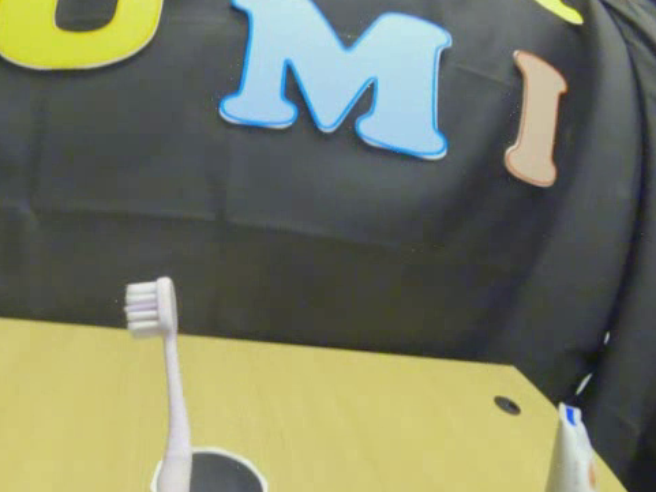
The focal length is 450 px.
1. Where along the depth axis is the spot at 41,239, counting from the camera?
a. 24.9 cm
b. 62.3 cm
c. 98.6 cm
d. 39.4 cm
b.
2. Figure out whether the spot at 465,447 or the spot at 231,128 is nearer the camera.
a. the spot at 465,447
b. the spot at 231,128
a.
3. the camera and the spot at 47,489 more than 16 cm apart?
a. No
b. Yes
b.
